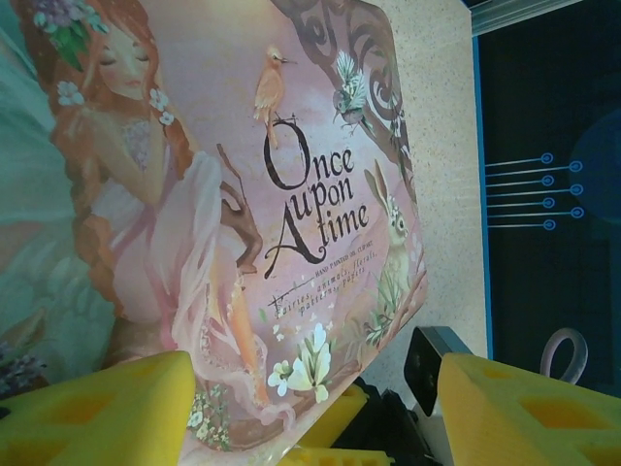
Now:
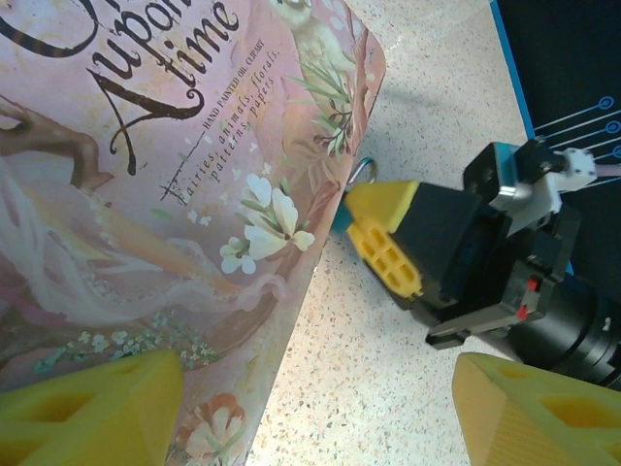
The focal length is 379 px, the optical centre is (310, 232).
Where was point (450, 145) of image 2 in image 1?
[419, 185]
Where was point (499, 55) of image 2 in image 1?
[471, 95]
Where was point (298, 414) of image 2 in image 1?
hidden
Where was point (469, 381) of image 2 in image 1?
on the gripper
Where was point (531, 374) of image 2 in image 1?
on the gripper
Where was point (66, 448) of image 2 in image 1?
on the gripper
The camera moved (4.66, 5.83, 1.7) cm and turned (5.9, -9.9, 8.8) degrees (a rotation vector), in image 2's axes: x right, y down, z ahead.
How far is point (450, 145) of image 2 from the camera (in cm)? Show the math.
In image 1: (419, 185)
Lens distortion: small
Without the rotation = (419, 185) rotated by (-5.9, 9.9, -8.8) degrees = (486, 200)
Shift in y = 200 − 145 = 55 px
Pixels from centre = 200 − 232 = -32 px
Depth = (focal length × move down − pixels from centre × move ahead) / shift = (379 × 5.83 − (-32) × 1.7) / 55 = (2209.57 − (-54.4)) / 55 = 2263.97 / 55 = 41.2 cm
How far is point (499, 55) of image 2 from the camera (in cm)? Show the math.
In image 1: (471, 95)
Lens distortion: small
Without the rotation = (471, 95) rotated by (-5.9, 9.9, -8.8) degrees = (525, 99)
Shift in y = 99 − 55 = 44 px
Pixels from centre = 99 − 232 = -133 px
Depth = (focal length × move down − pixels from centre × move ahead) / shift = (379 × 5.83 − (-133) × 1.7) / 44 = (2209.57 − (-226.1)) / 44 = 2435.67 / 44 = 55.4 cm
